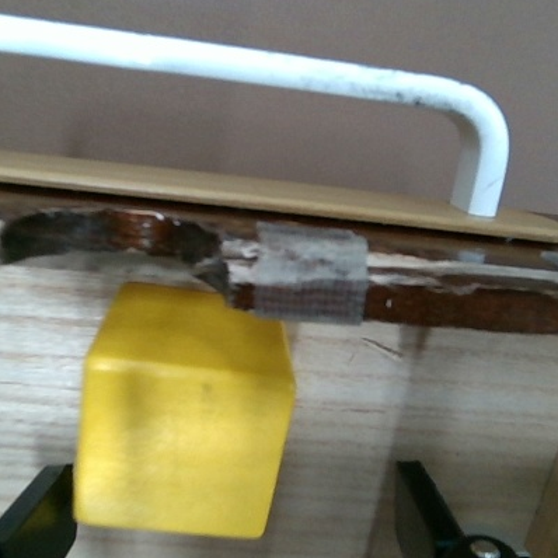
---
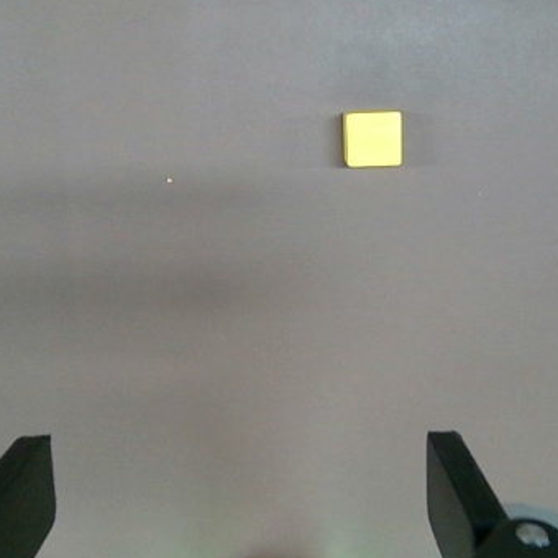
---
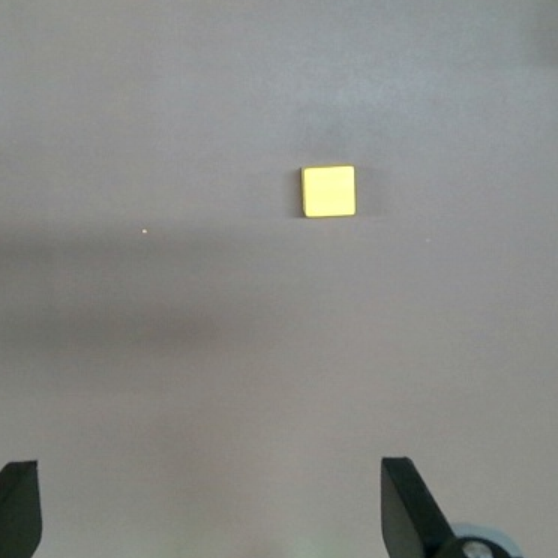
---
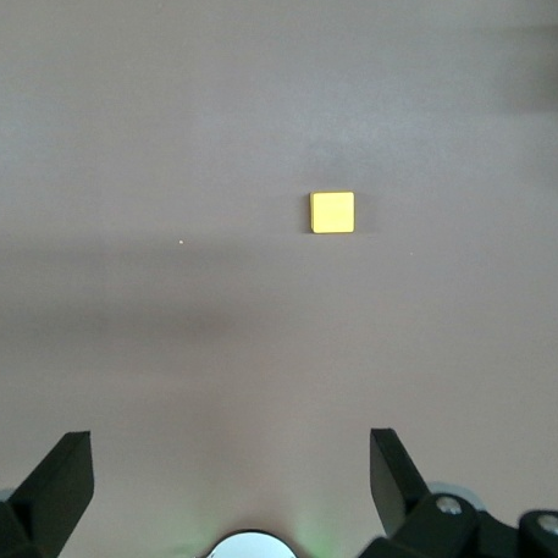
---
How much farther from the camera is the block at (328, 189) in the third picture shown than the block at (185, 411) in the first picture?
45.8 cm
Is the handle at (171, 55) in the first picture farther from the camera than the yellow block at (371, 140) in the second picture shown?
no
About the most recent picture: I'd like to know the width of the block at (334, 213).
5.7 cm
